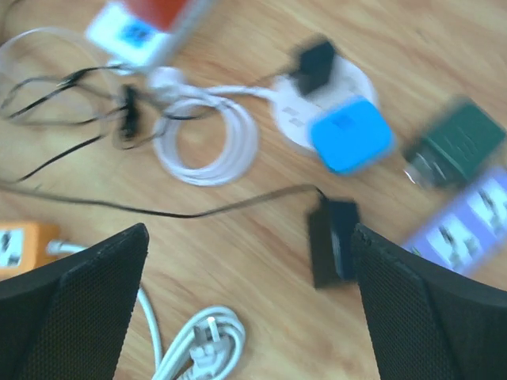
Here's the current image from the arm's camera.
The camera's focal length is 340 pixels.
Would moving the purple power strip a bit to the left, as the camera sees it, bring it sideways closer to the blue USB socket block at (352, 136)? Yes.
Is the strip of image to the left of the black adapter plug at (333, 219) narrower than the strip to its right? No.
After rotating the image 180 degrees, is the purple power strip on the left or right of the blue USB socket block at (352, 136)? Left.
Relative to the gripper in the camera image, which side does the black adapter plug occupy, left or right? Right.
